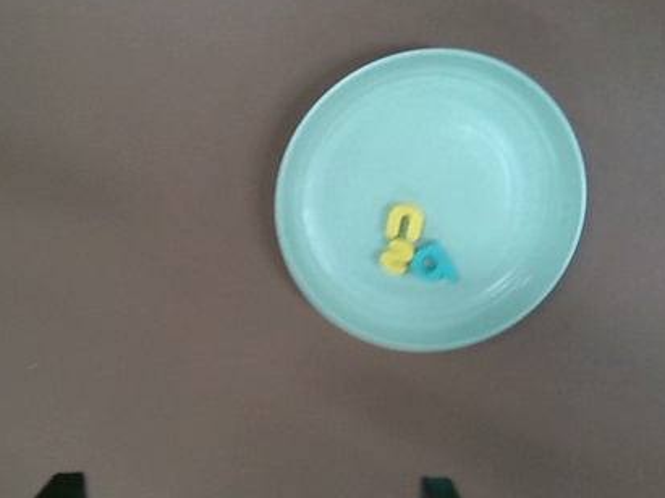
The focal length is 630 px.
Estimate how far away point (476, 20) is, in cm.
39.0
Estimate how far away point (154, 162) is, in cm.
43.3
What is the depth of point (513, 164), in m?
0.41
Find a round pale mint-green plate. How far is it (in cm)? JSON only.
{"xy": [448, 131], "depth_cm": 40.6}
